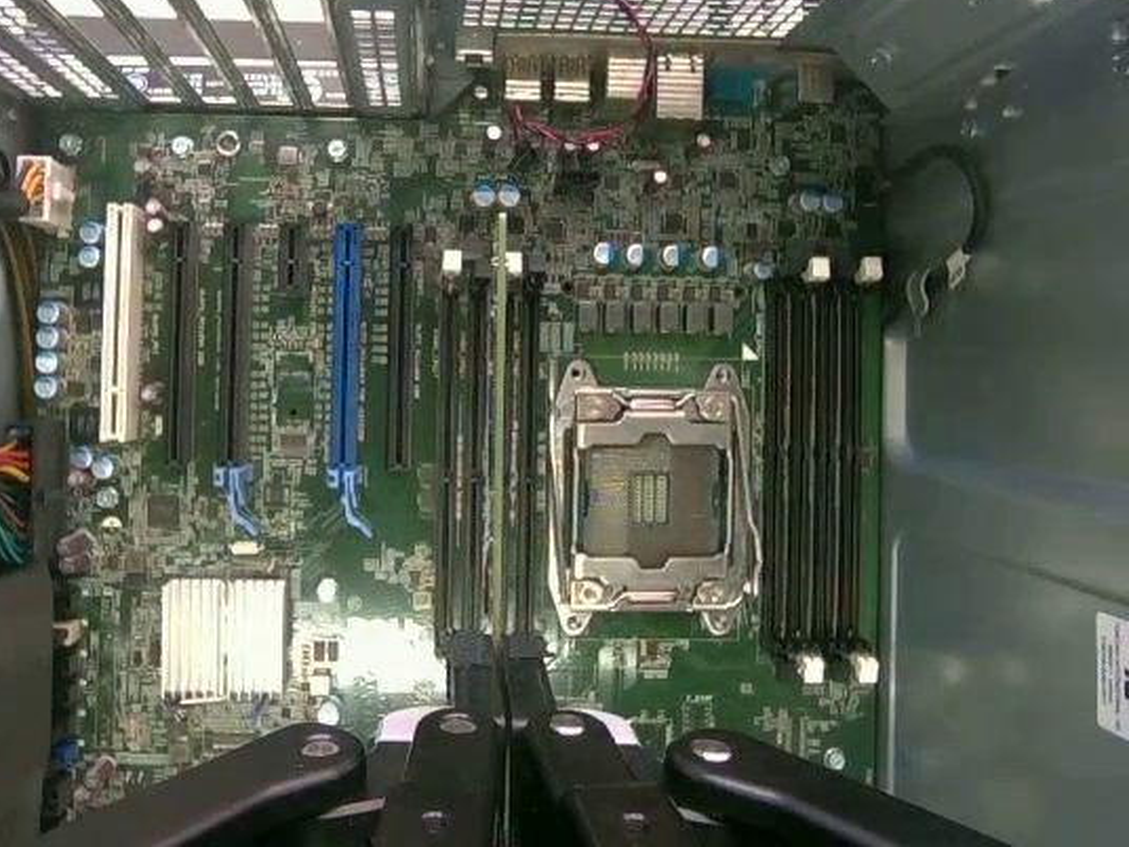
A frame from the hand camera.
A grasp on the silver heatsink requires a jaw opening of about 5 centimeters.
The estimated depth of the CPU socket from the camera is 31 centimeters.
